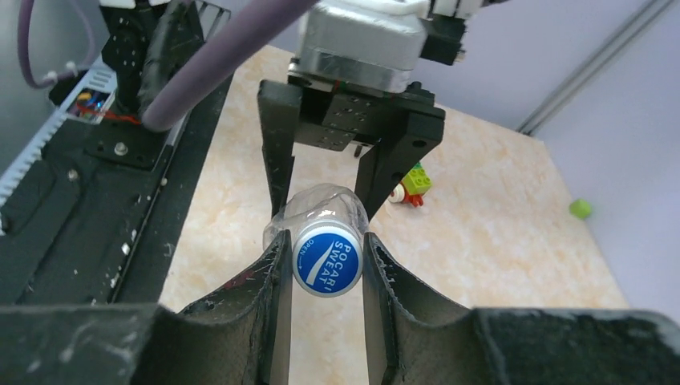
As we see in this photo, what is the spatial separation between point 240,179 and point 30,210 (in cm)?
20.4

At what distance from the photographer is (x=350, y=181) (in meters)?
0.51

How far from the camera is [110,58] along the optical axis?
0.36 meters

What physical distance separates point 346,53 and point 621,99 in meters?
0.78

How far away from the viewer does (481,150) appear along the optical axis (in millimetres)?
697

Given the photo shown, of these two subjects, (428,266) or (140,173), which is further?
(428,266)

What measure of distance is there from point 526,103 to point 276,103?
819mm

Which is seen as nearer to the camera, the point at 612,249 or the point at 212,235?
the point at 212,235

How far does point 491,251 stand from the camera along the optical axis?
0.53 metres

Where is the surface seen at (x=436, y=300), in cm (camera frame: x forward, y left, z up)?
(8.0, -2.2, -2.4)

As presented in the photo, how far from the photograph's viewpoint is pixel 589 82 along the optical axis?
2.415 ft

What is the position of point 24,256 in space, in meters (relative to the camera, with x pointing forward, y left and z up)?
(0.296, 0.273, -0.053)

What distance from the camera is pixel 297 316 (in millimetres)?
69

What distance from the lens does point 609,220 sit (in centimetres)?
64.2

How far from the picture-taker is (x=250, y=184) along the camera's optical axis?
1.443ft

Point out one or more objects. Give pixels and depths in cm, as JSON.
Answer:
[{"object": "cap", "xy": [327, 261], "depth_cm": 11.3}]

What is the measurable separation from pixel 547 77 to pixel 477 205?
39.9 cm

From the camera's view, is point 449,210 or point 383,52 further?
point 449,210
